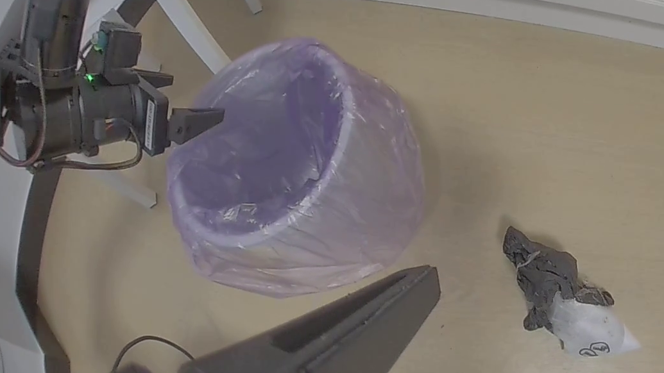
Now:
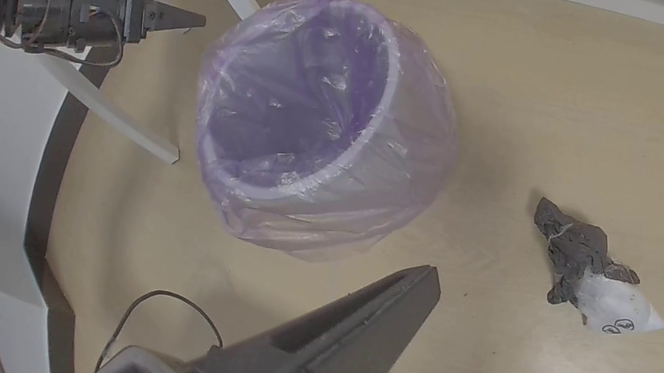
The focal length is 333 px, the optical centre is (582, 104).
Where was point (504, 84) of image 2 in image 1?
[469, 112]
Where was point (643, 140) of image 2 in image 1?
[611, 159]
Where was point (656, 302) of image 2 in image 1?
[630, 323]
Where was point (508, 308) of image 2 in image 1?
[485, 337]
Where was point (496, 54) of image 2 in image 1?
[459, 82]
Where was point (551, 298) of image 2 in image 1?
[527, 325]
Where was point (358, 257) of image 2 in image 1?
[335, 295]
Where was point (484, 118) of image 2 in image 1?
[450, 148]
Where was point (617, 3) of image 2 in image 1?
[579, 22]
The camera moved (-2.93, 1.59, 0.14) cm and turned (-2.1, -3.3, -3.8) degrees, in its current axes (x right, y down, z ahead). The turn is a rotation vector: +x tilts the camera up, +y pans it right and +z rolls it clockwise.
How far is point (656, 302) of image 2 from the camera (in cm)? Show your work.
Match in image 1: (630, 323)
Lens distortion: too large to triangulate
Depth ~ 44.1 cm
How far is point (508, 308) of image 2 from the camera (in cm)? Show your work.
Match in image 1: (485, 337)
Lens distortion: too large to triangulate
Depth ~ 40.6 cm
